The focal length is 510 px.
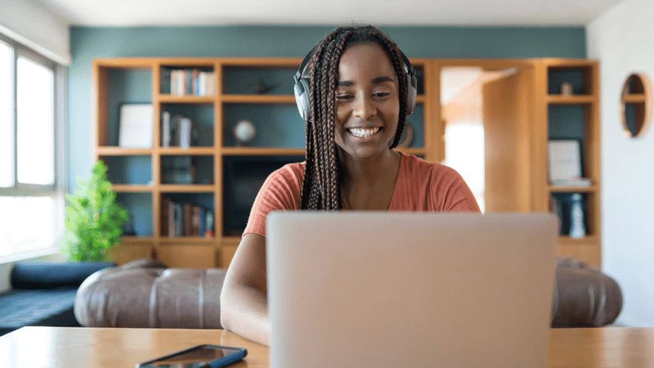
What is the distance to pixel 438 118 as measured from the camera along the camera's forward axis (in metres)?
4.53

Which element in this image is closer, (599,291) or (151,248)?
(599,291)

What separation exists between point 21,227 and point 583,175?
192 inches

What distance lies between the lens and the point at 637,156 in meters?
3.97

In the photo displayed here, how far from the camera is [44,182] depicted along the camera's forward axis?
441 cm

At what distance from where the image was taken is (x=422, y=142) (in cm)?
490

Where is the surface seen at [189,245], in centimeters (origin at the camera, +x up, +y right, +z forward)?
(-54, -121, 447)

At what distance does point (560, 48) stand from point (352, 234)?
5044mm

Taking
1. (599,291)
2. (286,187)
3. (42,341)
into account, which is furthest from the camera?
(599,291)

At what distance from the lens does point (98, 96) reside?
4553 millimetres

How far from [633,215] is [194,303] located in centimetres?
378

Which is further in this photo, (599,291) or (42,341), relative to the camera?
(599,291)

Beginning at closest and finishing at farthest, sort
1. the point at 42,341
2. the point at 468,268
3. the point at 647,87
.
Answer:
1. the point at 468,268
2. the point at 42,341
3. the point at 647,87

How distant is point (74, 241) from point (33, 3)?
193cm

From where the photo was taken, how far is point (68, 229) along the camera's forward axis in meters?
4.04

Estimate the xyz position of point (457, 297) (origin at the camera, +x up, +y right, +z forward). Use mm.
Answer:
(-113, 130, 512)

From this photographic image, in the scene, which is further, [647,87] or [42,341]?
[647,87]

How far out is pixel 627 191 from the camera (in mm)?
4149

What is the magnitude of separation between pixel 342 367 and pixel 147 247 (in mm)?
4269

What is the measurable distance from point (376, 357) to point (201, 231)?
13.9ft

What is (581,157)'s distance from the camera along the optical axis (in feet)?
15.7

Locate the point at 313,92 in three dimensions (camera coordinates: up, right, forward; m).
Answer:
(0.21, -0.03, 1.17)

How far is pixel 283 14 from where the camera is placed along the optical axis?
4.46 metres
